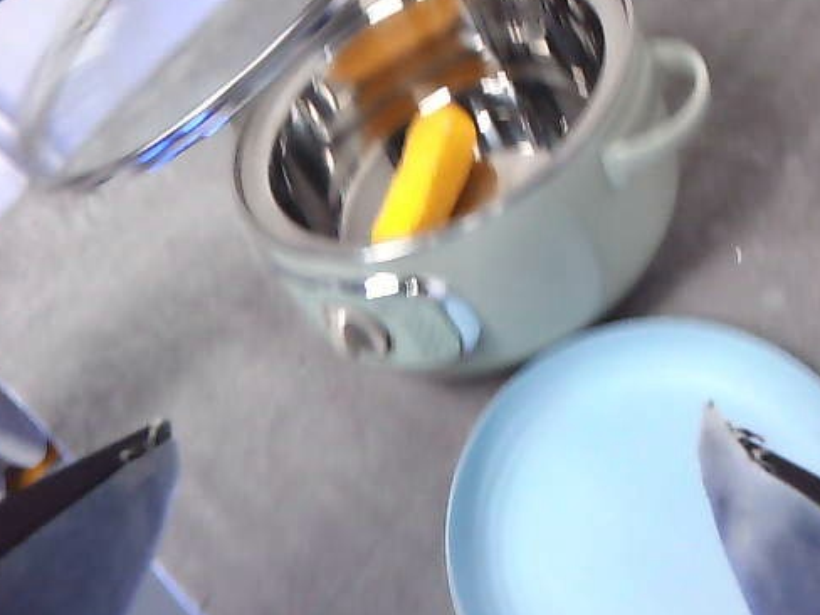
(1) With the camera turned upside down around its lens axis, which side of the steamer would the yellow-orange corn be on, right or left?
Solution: Right.
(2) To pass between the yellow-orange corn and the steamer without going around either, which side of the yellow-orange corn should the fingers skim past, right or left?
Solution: Right.
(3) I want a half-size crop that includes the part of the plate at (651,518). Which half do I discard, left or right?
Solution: Left.
